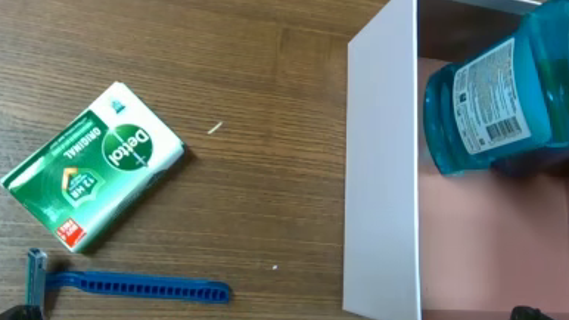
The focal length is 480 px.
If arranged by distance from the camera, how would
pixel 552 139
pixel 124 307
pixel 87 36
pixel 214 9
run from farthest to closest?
pixel 214 9 > pixel 87 36 > pixel 124 307 > pixel 552 139

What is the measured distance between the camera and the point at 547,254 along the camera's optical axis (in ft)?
1.195

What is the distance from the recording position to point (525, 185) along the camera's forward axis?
0.371 metres

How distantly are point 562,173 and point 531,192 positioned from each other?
35 mm

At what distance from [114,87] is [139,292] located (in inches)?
4.76

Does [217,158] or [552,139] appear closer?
[552,139]

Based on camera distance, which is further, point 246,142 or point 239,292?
point 246,142

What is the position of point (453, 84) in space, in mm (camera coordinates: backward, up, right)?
(-314, 49, 110)

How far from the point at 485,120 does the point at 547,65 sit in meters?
0.054

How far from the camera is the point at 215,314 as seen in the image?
0.292 metres

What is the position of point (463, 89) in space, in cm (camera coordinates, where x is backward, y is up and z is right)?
(-30.3, 4.5, 11.3)

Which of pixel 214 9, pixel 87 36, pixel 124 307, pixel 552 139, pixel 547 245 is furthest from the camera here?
pixel 547 245

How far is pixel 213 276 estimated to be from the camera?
0.296 metres

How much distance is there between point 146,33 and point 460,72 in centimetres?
20.6

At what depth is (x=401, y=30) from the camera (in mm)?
272

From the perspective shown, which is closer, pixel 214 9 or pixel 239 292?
pixel 239 292

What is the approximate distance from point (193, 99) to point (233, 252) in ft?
0.338

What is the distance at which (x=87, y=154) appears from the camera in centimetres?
26.4

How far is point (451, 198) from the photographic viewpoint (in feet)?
1.151

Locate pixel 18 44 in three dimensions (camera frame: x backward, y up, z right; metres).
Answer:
(-0.292, 0.071, -0.165)

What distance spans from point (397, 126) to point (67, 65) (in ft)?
0.673

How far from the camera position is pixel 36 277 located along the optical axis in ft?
0.860

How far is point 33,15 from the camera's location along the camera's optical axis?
11.71 inches
